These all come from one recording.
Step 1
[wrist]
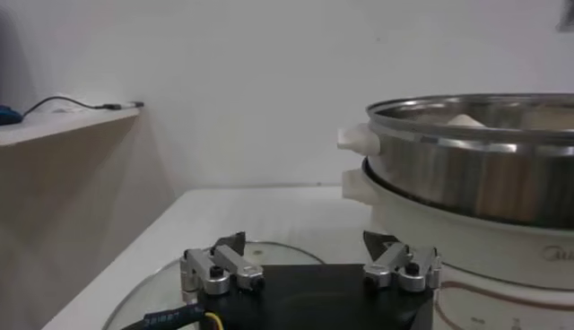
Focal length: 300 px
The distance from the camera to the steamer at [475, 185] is 23cm.
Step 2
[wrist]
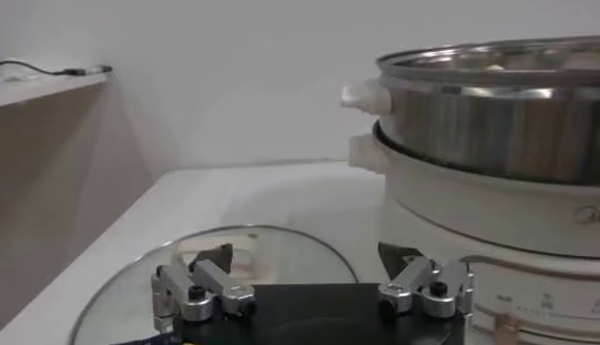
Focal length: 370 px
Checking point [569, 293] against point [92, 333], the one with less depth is point [569, 293].
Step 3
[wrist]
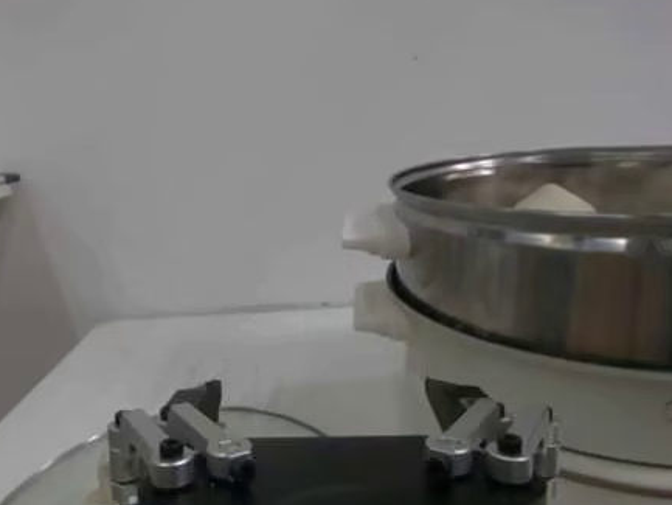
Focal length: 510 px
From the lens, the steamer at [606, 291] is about 24cm away.
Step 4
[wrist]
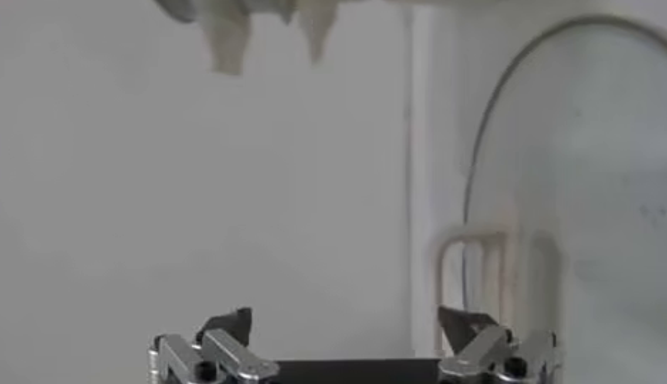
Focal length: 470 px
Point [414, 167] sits 61cm from the camera.
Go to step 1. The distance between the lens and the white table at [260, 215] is 58cm.
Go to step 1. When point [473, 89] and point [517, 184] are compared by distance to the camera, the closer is point [517, 184].
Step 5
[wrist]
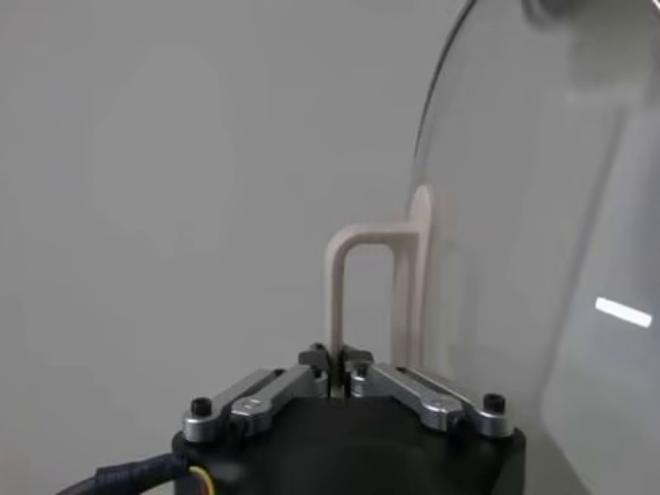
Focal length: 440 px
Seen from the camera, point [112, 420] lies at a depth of 66cm.
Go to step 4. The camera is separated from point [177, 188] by 63cm.
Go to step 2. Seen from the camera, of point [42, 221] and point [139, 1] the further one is point [42, 221].
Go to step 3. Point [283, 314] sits 71cm from the camera.
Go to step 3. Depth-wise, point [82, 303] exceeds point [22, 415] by 23cm.
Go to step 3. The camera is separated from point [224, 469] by 15cm.
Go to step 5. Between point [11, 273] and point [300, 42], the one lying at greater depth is point [11, 273].
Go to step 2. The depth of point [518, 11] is 62cm.
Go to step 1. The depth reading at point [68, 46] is 66cm.
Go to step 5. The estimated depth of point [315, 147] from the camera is 55cm.
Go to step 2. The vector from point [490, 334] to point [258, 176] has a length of 46cm.
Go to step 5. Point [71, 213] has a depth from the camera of 59cm.
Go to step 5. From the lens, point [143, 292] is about 61cm away.
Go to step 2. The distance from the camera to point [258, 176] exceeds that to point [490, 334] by 38cm.
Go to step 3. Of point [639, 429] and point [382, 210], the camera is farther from point [382, 210].
